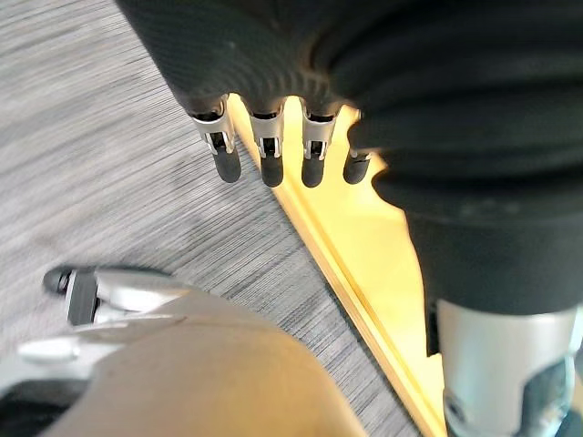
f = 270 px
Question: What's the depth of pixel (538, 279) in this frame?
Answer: Pixel (538, 279) sits about 8.0 cm away.

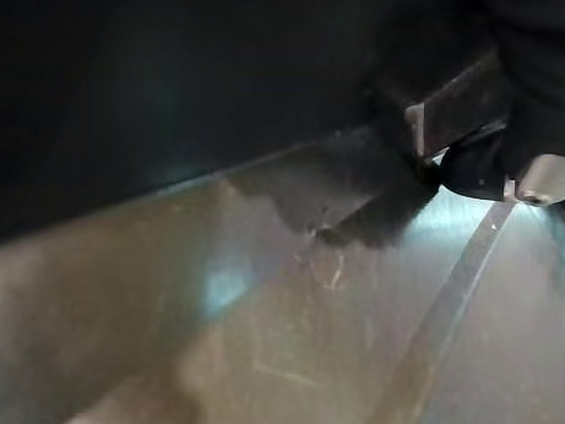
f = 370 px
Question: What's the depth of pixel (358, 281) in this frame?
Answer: Pixel (358, 281) sits about 8.4 cm away.

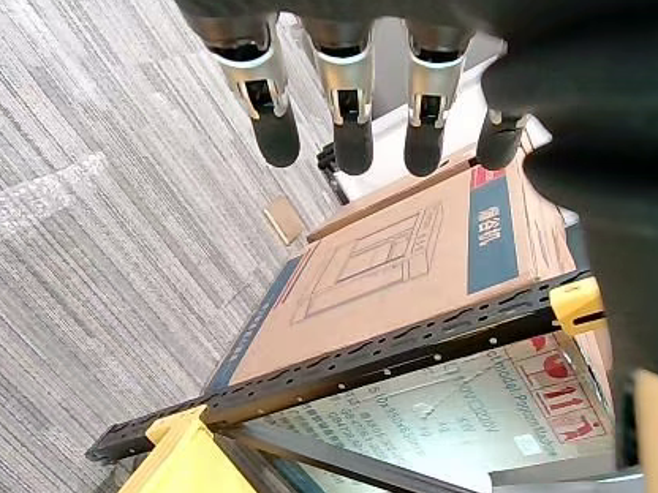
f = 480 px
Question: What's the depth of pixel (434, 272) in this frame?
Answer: Pixel (434, 272) sits about 69.0 cm away.

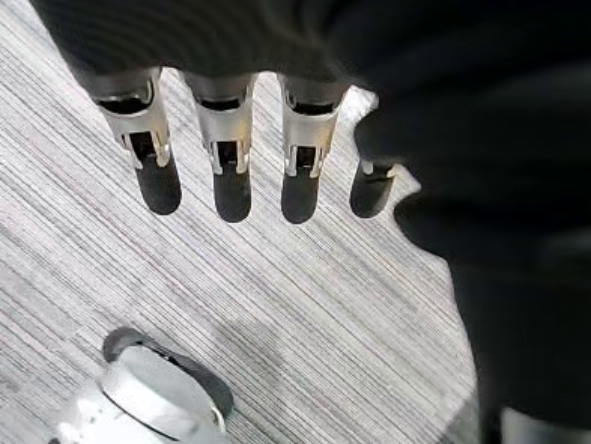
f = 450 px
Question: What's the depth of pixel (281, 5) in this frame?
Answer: Pixel (281, 5) sits about 7.0 cm away.

